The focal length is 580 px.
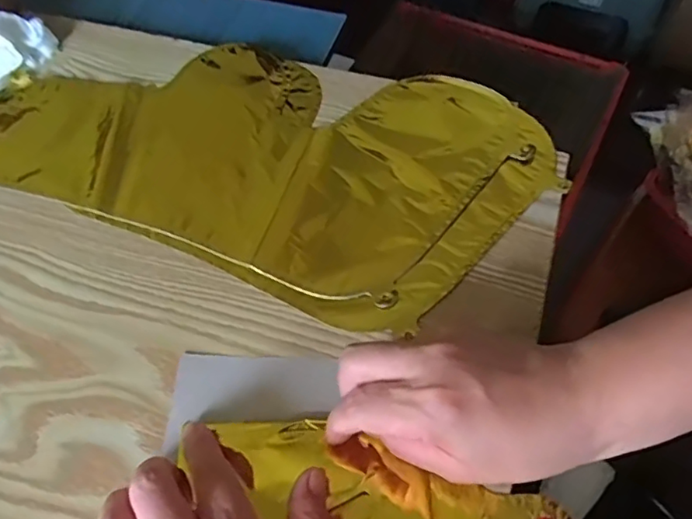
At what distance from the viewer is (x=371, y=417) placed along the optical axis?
0.265 metres

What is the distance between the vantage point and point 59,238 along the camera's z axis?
1.295 feet

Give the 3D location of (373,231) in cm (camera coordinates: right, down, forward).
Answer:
(1.8, -1.9, 38.4)

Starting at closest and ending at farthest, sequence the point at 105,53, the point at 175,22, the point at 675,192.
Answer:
1. the point at 105,53
2. the point at 175,22
3. the point at 675,192

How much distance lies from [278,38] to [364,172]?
212mm

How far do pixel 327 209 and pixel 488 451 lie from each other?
0.640 ft

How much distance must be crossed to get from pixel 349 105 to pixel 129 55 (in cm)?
19.8

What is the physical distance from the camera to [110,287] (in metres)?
0.373

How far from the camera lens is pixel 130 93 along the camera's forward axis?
1.544 ft

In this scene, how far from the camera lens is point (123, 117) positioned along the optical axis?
0.455 m

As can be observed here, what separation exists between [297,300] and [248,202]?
0.282 feet

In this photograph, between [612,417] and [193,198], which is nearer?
[612,417]

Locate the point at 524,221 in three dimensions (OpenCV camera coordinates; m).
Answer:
(0.118, -0.025, 0.388)

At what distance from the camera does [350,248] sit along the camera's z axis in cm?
37.7

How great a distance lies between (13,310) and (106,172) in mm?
119

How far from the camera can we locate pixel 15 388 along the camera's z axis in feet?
1.108

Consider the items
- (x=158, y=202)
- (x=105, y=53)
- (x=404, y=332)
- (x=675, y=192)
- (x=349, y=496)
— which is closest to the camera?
(x=349, y=496)

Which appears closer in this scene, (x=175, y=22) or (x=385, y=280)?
(x=385, y=280)

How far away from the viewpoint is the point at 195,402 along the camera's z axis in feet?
1.079

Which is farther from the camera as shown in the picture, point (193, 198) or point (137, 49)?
point (137, 49)

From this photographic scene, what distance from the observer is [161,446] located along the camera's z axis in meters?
0.317

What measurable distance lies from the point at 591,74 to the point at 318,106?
1.897 feet

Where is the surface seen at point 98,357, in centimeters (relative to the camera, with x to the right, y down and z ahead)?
(-14.8, 5.8, 34.7)
